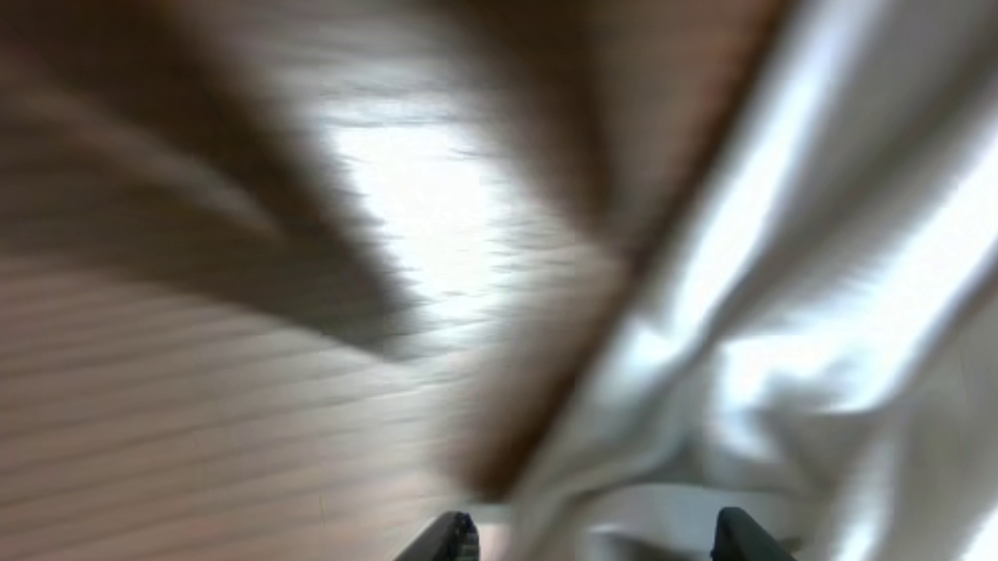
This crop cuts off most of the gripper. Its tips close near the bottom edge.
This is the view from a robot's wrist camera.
> Q: lateral offset of the white fabric at pixel x=955, y=154 from the end effector's fingertips. Tell me briefly.
Maybe 6.2 cm to the right.
> I want to point straight at the white fabric at pixel x=955, y=154. In my camera view, up or down? Tell me briefly.
Needs to go up.
> From the fingertips, how far forward (along the gripper axis) is the white fabric at pixel x=955, y=154? Tell me briefly.
3.5 cm forward.
